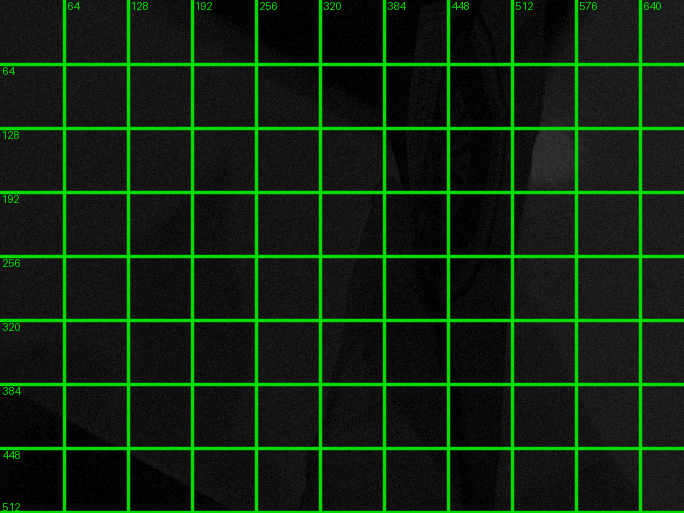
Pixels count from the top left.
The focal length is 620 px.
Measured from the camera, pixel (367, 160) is 27.3 centimetres away.
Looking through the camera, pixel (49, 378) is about 27.0 centimetres away.
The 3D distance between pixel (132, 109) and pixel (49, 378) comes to 12.0 centimetres.
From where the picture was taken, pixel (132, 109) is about 27.2 centimetres away.
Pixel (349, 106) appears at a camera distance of 27.2 centimetres.
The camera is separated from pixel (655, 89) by 27.4 centimetres.
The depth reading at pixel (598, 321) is 27.3 centimetres.
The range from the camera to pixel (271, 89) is 27.3 centimetres.
